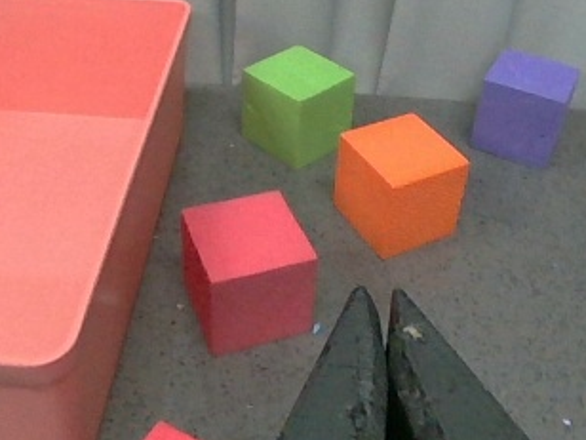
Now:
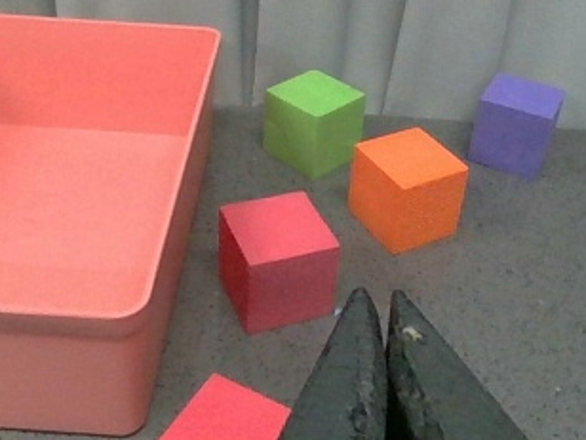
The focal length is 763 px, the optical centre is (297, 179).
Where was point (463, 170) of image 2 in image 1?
[462, 164]
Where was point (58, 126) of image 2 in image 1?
[15, 109]
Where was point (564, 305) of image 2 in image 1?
[575, 319]
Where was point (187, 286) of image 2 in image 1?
[147, 297]
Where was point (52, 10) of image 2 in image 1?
out of view
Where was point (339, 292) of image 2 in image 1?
[321, 303]
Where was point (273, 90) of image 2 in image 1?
[251, 70]
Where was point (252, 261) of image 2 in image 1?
[215, 278]
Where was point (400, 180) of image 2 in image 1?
[390, 176]
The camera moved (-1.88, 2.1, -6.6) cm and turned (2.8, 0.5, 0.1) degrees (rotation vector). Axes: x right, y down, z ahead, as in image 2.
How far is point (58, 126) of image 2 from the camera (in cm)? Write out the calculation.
Same point in image 1: (15, 109)
Lens distortion: small
Without the rotation = (15, 109) rotated by (-2.8, -0.5, -0.1) degrees = (8, 147)
Shift in x = 8 - 58 = -50 px
Pixels from centre = 8 - 297 = -289 px
Depth = (focal length · move right - pixels from centre · move ahead) / shift = (763 · (-1.88) - (-289) · (-6.6)) / (-50) = (-1434.44 - 1907.4) / (-50) = -3341.84 / (-50) = 66.8 cm
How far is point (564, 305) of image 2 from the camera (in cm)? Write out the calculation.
Same point in image 1: (575, 319)
Lens distortion: small
Without the rotation = (575, 319) rotated by (-2.8, -0.5, -0.1) degrees = (571, 357)
Shift in y = 357 - 305 = 52 px
Pixels from centre = 357 - 179 = 178 px
Depth = (focal length · move down - pixels from centre · move ahead) / shift = (763 · 2.1 - 178 · (-6.6)) / 52 = (1602.3 - (-1174.8)) / 52 = 2777.1 / 52 = 53.4 cm
